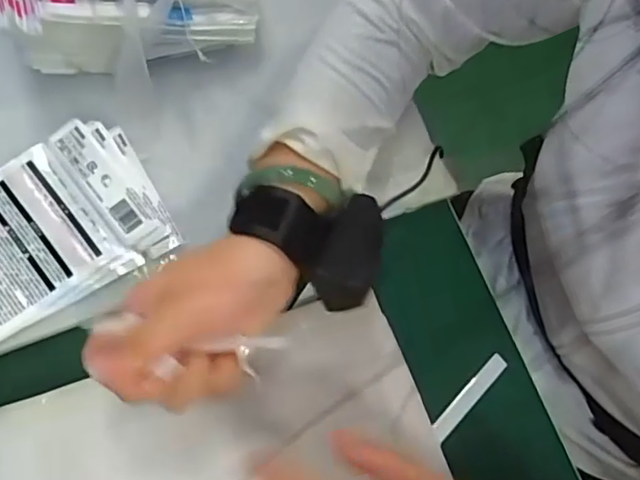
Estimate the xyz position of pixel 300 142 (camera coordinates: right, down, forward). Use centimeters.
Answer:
(-1.2, -5.7, 32.8)

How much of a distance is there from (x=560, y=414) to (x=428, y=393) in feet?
0.439

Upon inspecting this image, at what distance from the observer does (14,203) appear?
362 mm

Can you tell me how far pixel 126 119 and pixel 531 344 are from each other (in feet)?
1.147

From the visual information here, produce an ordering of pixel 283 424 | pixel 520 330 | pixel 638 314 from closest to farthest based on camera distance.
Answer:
pixel 638 314 → pixel 283 424 → pixel 520 330

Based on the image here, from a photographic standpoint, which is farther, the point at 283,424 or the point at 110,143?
the point at 110,143

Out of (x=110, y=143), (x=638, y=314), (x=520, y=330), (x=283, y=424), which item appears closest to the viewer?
(x=638, y=314)

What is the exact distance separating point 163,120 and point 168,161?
30 millimetres

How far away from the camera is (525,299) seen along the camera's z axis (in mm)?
460

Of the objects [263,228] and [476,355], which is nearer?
[263,228]

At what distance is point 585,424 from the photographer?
1.444ft

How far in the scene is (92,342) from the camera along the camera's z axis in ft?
0.910

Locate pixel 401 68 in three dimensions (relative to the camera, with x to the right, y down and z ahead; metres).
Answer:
(0.053, -0.113, 0.370)

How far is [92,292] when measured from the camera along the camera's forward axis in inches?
13.97

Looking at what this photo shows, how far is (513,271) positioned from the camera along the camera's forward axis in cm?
46.9

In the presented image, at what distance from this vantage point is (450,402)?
1.237 feet

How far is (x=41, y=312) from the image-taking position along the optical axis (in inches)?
13.60

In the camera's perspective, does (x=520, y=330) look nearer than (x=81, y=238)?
No

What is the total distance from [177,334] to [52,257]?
4.94 inches

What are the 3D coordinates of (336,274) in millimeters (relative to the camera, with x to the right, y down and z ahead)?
(9, 19, 302)

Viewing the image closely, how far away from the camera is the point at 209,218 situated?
37.9cm

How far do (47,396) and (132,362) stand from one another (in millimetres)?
96

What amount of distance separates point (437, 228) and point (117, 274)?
22.4cm
